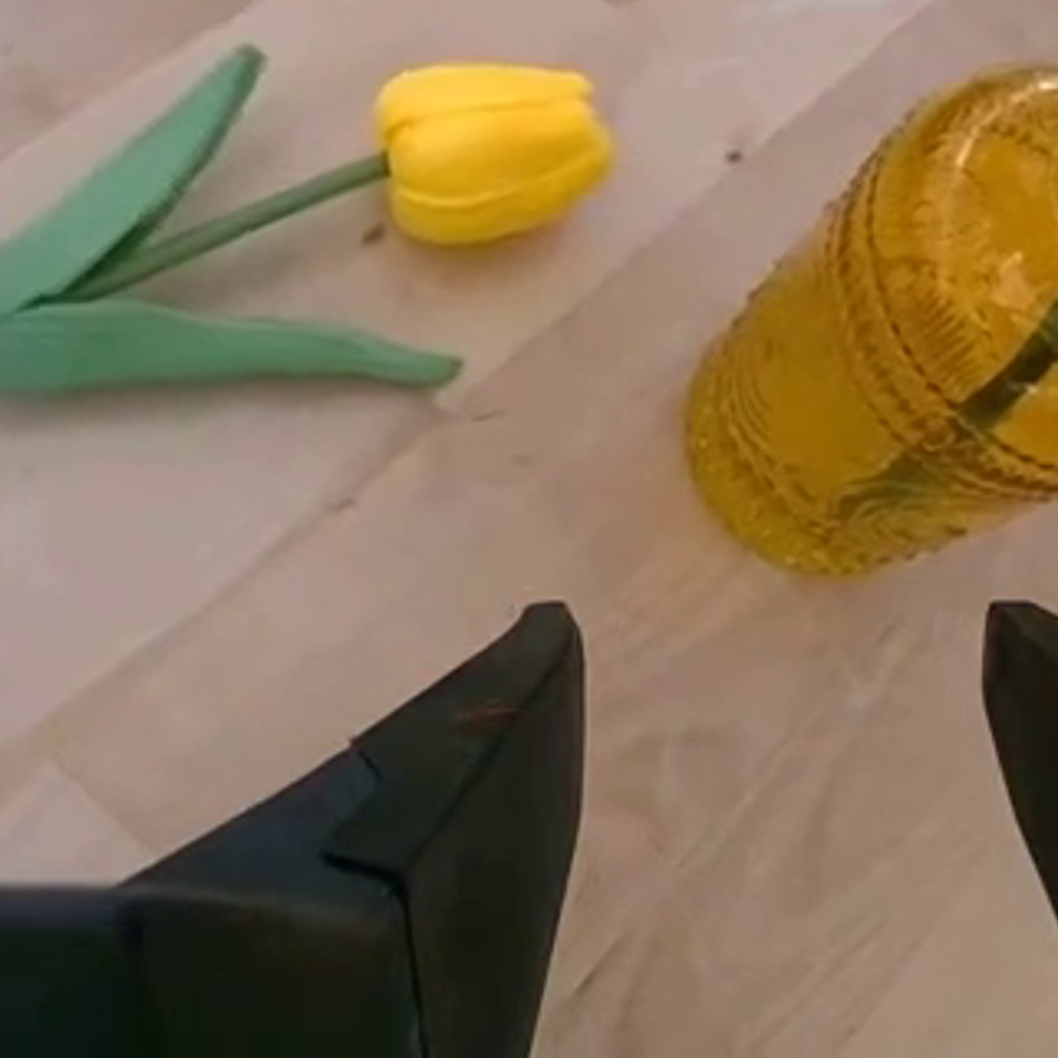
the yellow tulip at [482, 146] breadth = 4.4 centimeters
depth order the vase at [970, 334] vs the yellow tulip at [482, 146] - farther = the yellow tulip
